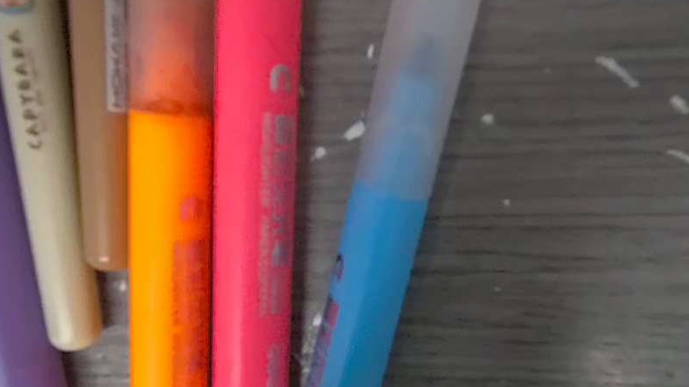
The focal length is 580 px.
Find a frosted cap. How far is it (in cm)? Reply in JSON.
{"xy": [427, 76], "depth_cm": 10.3}
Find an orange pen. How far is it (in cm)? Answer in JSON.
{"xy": [167, 340], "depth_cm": 11.3}
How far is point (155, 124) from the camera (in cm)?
10.3
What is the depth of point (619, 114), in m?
0.110
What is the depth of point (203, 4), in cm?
10.2
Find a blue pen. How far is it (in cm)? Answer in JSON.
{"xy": [357, 311], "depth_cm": 11.1}
